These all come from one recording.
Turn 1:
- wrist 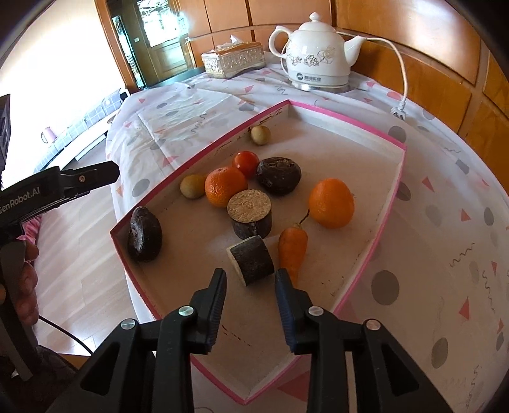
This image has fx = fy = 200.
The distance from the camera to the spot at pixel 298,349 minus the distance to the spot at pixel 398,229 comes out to -4 inches.
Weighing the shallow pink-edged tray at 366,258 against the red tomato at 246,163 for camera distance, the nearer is the shallow pink-edged tray.
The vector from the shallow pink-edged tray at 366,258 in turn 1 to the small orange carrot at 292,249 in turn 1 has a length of 2 inches.
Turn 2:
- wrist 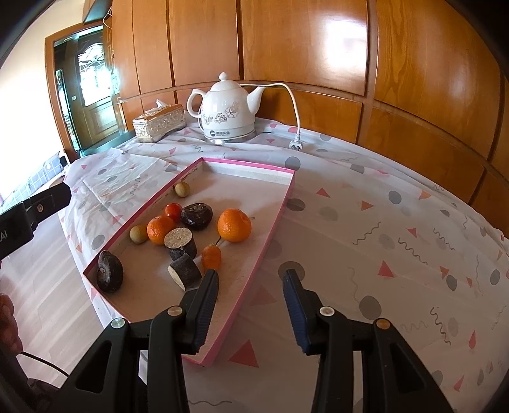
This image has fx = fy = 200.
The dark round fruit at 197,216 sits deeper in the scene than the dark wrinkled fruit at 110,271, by 3 inches.
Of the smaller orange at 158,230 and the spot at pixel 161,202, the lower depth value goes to the smaller orange at 158,230.
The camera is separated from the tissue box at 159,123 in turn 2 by 22 inches.
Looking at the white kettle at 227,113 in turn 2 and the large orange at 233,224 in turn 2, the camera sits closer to the large orange.
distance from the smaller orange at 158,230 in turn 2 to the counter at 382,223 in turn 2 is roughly 13 inches
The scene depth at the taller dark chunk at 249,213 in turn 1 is 6 inches.
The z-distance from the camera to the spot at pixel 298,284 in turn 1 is 6 inches.
